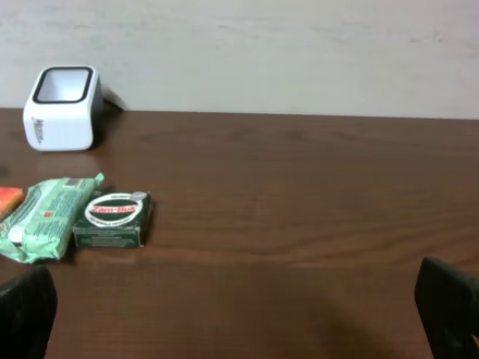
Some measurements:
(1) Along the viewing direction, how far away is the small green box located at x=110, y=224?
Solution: 32 centimetres
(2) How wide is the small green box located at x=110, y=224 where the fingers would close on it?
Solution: 6 centimetres
